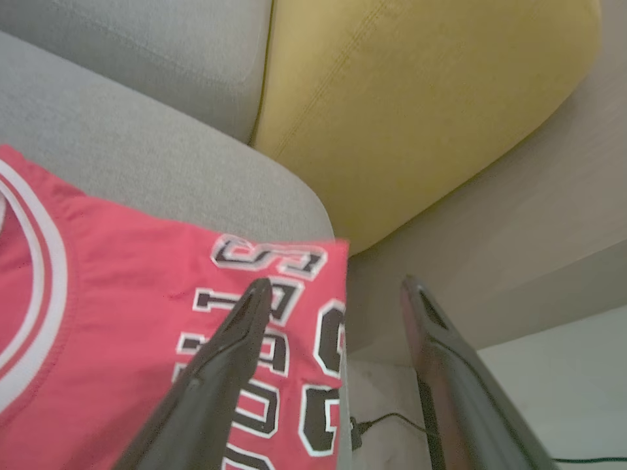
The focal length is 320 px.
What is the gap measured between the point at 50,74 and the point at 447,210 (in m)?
0.525

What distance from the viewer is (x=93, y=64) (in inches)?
14.81

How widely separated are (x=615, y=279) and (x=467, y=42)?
1.096 ft

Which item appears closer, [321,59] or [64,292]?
[64,292]

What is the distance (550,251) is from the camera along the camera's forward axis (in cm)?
38.8

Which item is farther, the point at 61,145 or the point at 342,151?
the point at 342,151

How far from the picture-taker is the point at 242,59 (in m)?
0.494

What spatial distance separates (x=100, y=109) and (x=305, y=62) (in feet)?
0.836

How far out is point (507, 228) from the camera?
44.5 cm

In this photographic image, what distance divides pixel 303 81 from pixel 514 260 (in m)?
0.370

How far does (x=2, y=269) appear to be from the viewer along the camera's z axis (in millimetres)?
170

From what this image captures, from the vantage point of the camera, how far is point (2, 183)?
0.185 meters

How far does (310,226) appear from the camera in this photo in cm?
37.0

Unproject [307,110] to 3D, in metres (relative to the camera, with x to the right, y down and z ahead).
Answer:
(-0.007, -0.160, 0.430)

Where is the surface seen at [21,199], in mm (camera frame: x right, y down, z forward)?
(-166, -20, 188)

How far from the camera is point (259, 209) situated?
32.9 centimetres

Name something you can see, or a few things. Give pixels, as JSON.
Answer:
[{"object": "garment", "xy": [108, 314]}]

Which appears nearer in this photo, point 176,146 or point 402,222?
point 176,146
